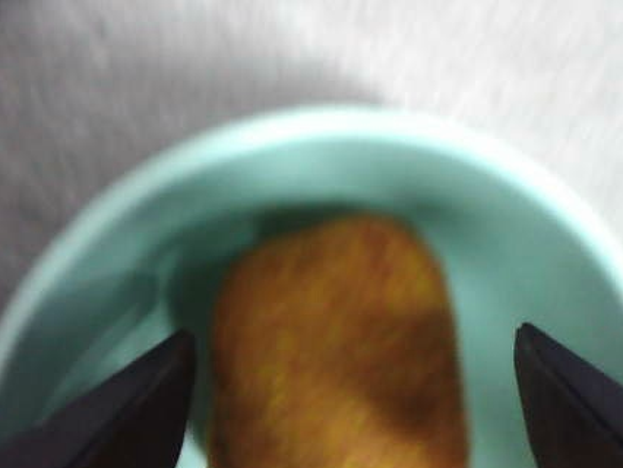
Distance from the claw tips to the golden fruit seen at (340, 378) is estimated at 7 millimetres.
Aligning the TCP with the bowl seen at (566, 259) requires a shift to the right.
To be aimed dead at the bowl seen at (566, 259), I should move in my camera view up.
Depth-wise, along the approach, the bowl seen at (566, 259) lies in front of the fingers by 9 millimetres.
